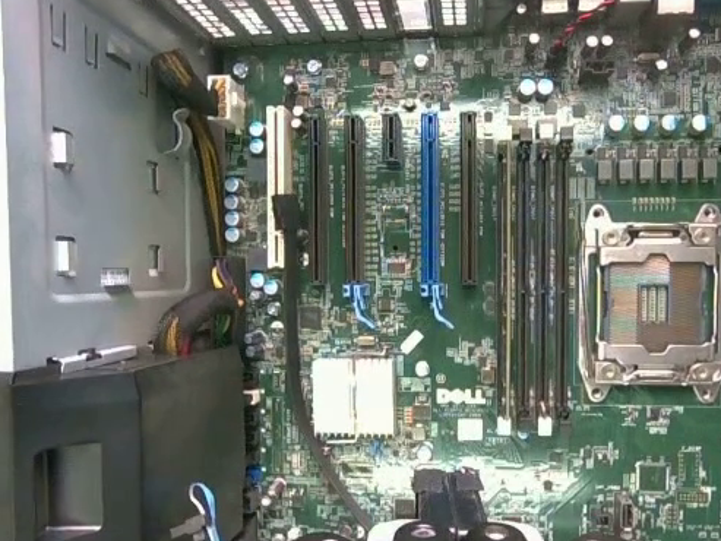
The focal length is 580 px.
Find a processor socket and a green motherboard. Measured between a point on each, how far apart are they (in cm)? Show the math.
Processor socket: pixel (654, 290), depth ≈ 29.6 cm
Green motherboard: pixel (497, 299), depth ≈ 30.7 cm
Difference in the image plane ≈ 8.0 cm
Depth difference = 30.7 - 29.6 = 1.1 cm
Total distance = √(difference in the image plane² + depth difference²) = √(8.0² + 1.1²) = 8.1 cm
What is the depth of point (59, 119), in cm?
20.2
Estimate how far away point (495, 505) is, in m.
0.311
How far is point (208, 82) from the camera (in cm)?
29.4
